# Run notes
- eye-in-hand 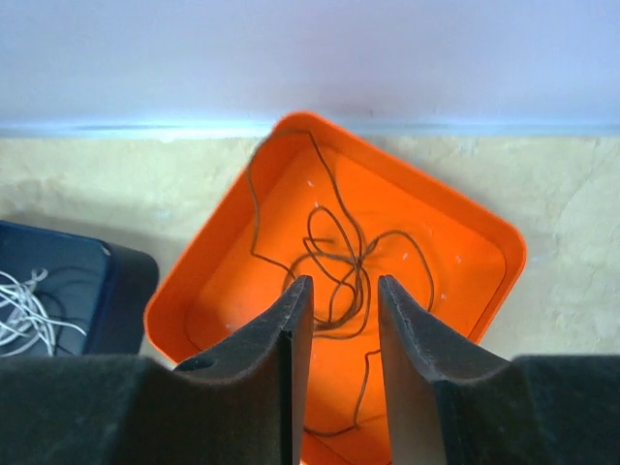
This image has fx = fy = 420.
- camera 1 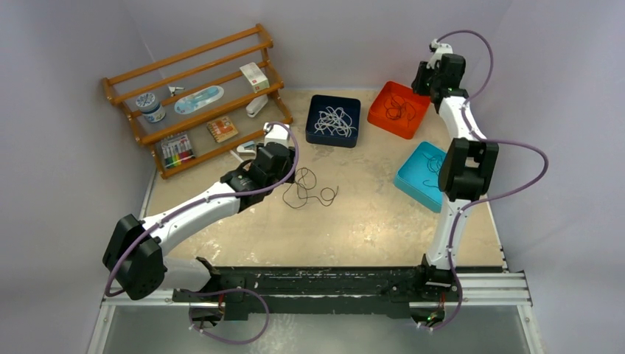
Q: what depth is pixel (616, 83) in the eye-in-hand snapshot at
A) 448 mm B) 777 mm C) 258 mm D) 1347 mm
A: C
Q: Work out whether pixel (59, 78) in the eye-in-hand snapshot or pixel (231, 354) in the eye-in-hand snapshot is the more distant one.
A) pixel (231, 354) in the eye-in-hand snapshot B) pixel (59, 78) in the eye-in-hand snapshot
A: B
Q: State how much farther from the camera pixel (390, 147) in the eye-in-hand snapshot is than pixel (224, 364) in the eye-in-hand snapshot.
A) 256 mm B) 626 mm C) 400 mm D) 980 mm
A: A
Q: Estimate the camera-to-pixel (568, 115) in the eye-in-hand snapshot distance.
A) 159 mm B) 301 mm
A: B
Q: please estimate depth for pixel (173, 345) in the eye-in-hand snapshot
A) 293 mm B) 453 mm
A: A
